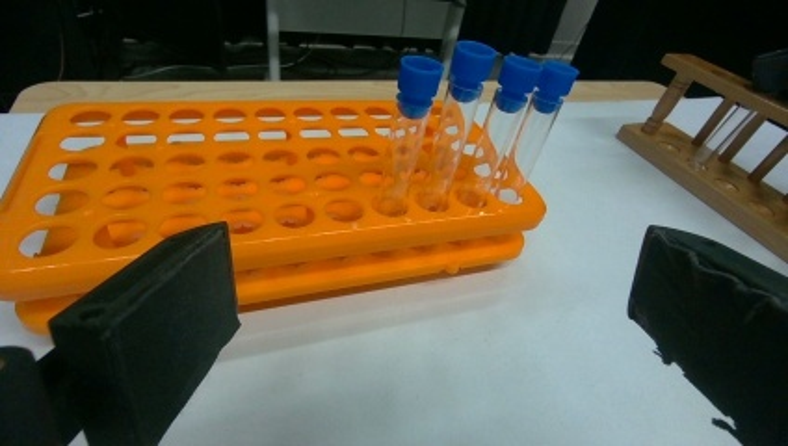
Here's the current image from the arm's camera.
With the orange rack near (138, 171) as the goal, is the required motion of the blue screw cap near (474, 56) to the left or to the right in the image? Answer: left
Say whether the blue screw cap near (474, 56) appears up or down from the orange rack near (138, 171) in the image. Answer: up
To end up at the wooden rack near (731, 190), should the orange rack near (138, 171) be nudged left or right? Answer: right
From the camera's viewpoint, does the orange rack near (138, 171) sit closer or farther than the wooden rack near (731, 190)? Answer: closer
